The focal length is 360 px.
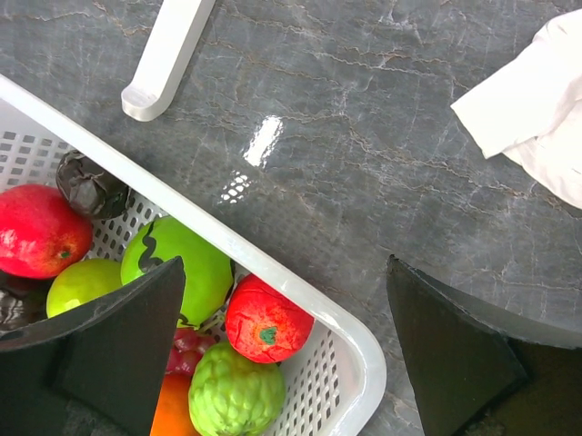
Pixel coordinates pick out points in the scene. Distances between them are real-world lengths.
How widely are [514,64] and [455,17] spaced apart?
54 mm

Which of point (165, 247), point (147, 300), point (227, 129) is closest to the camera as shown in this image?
point (147, 300)

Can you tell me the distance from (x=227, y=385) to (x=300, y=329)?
65mm

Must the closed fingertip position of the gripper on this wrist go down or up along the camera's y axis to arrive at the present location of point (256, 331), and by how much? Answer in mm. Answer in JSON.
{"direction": "down", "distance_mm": 54}

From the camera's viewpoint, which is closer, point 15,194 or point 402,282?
point 402,282

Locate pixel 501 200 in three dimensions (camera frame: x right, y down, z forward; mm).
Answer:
(153, -13, 254)

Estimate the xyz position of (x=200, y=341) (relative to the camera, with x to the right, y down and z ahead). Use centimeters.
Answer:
(-7.5, 10.4, 29.9)

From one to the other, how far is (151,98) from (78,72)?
0.100m

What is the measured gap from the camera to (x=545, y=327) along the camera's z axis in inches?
3.14

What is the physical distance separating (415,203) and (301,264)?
0.103 metres

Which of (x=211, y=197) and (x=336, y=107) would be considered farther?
(x=211, y=197)

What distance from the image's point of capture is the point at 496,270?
261 millimetres

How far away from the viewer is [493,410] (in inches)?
2.87

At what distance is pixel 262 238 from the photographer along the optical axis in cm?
30.4

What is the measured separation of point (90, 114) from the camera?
0.331 metres

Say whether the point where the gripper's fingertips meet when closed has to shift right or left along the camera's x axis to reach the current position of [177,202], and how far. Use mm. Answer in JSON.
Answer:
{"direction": "left", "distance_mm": 61}

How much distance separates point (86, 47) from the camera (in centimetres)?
32.2

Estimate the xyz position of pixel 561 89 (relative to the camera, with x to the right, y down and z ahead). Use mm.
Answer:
(169, -80, 218)

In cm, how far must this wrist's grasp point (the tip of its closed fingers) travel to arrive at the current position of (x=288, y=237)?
14.9

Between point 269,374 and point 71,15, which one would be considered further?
point 71,15

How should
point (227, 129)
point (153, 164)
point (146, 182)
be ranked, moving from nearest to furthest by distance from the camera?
point (146, 182) < point (227, 129) < point (153, 164)

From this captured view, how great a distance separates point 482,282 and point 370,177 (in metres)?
0.115

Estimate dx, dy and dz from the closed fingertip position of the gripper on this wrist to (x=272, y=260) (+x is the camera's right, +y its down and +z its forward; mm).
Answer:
(-7, 2, 44)

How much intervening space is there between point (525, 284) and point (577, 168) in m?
0.087

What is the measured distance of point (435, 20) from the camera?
9.80 inches

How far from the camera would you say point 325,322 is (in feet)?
0.623

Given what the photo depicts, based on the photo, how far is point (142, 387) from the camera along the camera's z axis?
4.18 inches
